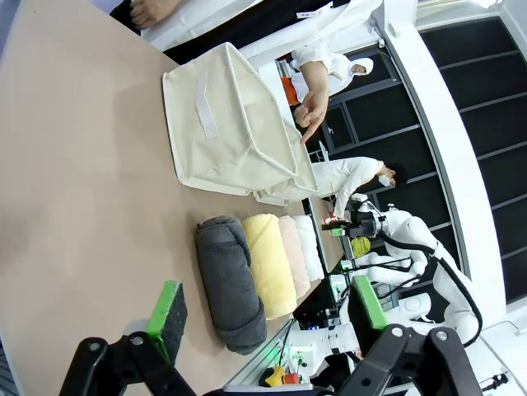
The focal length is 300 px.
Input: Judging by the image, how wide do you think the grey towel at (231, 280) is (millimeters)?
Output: 74 millimeters
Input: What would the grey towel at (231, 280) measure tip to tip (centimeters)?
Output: 20.9 centimeters
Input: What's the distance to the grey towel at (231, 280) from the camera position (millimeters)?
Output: 414 millimeters
